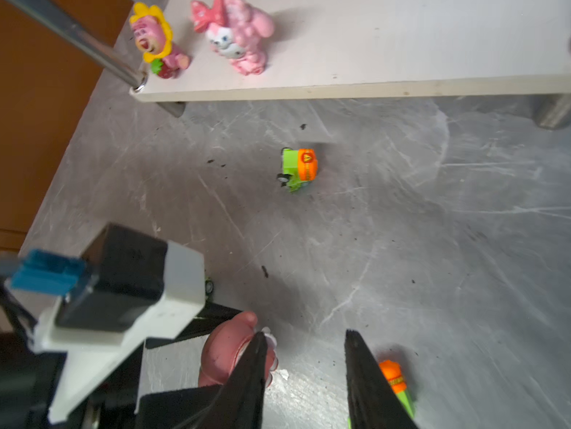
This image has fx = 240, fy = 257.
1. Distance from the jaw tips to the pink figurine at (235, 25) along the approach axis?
0.180 m
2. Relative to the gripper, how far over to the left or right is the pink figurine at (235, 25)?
Left: 0.055 m
